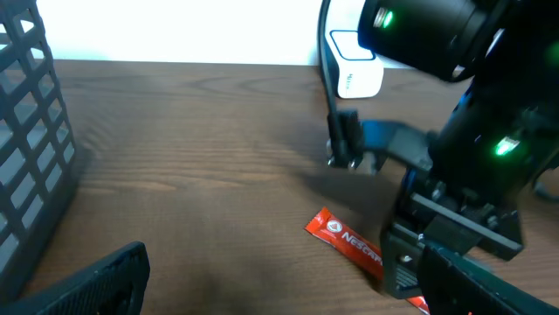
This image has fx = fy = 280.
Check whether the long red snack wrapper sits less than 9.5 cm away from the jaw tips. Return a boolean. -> False
